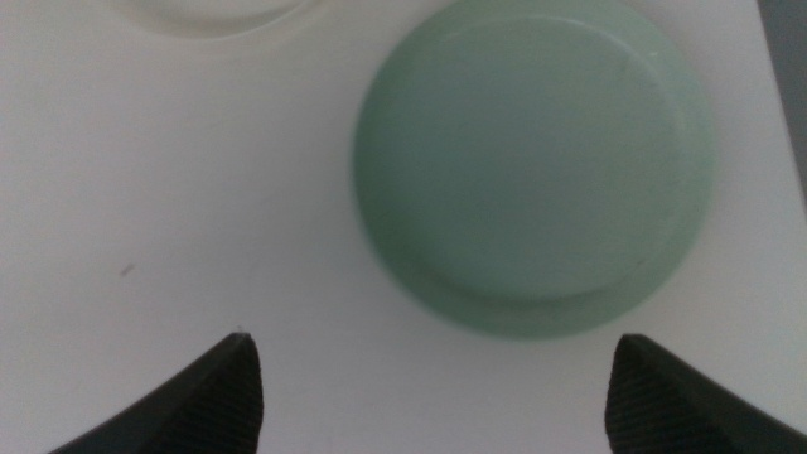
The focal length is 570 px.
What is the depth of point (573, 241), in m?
0.291
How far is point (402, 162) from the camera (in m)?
0.306
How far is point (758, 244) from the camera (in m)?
0.283
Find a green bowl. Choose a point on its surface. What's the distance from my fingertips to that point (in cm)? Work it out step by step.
Where the fingertips would meet: pixel (430, 383), depth ≈ 11.9 cm
Green bowl: pixel (534, 158), depth ≈ 30.1 cm
Ahead = object depth - fingertip depth = 30.1 - 11.9 = 18.2 cm
Right of the fingertips ≈ 6.6 cm
Down from the fingertips ≈ -7.0 cm
Straight-line distance = √(ahead² + right² + down²) = √(18.2² + 6.6² + (-7.0)²) = 20.6 cm
